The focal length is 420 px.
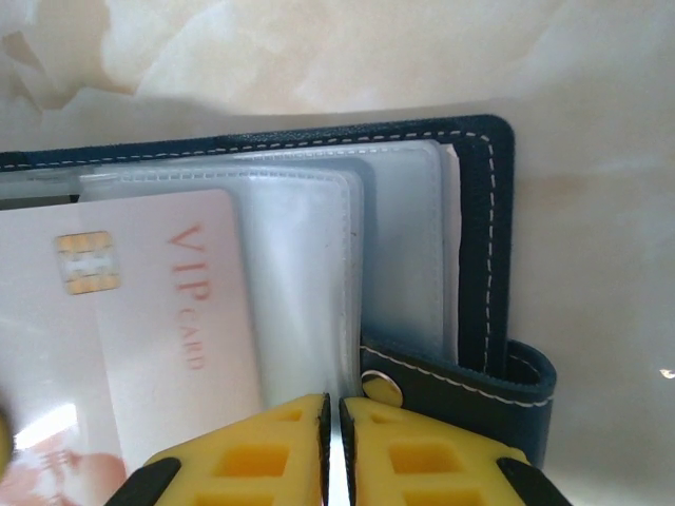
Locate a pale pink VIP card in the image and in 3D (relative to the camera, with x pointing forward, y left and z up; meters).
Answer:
(158, 316), at (0.095, 0.041, -0.014)

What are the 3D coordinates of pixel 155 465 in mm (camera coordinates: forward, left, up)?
(62, 27, -31)

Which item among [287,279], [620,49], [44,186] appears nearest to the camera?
[620,49]

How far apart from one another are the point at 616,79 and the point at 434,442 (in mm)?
65

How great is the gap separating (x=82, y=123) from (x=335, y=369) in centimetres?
9.1

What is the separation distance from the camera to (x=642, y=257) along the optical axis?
0.069 m

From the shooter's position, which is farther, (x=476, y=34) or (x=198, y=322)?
(x=198, y=322)

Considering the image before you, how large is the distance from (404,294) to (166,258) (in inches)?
2.05

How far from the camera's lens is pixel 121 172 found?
96mm

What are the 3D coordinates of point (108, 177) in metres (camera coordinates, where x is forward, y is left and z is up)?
(0.099, 0.055, 0.019)

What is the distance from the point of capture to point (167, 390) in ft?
0.332

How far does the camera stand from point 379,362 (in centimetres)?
7.9

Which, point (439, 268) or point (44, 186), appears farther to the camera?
point (44, 186)

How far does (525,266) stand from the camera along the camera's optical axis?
0.076 m

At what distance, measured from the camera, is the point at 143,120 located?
0.099 meters

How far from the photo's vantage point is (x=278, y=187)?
0.260 ft

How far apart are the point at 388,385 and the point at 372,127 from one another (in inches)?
1.93

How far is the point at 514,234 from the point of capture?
7.5 cm
